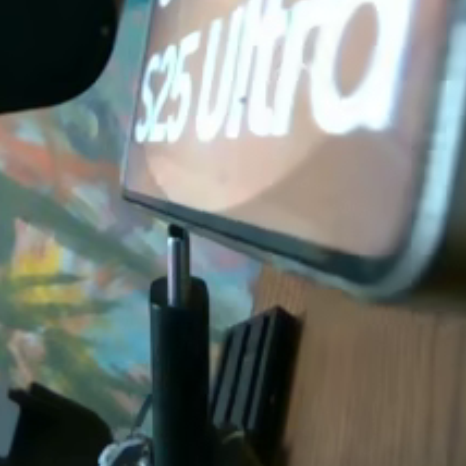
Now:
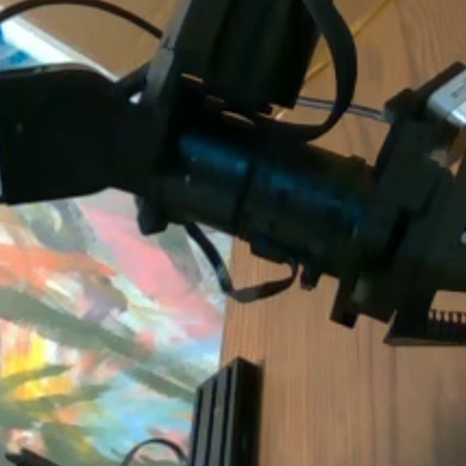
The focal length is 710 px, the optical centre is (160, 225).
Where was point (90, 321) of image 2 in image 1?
[111, 235]
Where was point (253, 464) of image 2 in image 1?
[280, 425]
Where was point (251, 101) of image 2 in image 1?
moved
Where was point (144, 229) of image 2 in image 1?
moved
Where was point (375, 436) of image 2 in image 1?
[431, 425]
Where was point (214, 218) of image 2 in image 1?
moved
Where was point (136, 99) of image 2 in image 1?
moved
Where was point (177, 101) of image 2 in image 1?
moved
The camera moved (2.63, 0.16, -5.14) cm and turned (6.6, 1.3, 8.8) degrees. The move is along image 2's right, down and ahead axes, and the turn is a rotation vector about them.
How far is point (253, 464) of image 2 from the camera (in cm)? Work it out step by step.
In image 1: (280, 425)
Lens distortion: small
With the camera's turn undone = (280, 425) rotated by (-6.6, -1.3, -8.8) degrees = (304, 495)
Parallax in x = 304 - 253 = 51 px
Pixels from centre = 304 - 160 = 144 px
Depth = (focal length * move right - pixels from centre * move ahead) / parallax = (710 * 2.63 - 144 * (-5.14)) / 51 = (1867.3 - (-740.16)) / 51 = 2607.46 / 51 = 51.1 cm
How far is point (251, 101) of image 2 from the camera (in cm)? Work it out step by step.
In image 1: it moved, so can't triangulate
Depth by eye: about 31.8 cm
